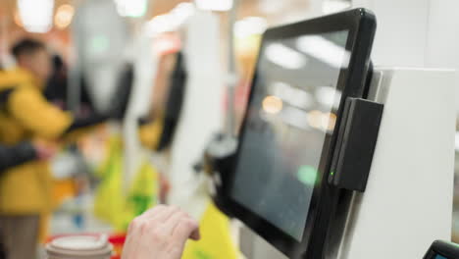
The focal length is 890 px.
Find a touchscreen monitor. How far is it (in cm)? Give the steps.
Position in the image: (288, 127)
Edge pixels: (267, 219), (312, 34)
Span in pixels = √((312 - 267)² + (219 - 34)²) = 190 px
True span ≈ 23.0 cm
Distance from the camera = focal length · true span / span in pixels = 890 · 23.0 / 190 = 107.7 cm
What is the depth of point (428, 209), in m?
0.956
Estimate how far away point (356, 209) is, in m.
0.968
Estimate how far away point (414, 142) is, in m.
0.952
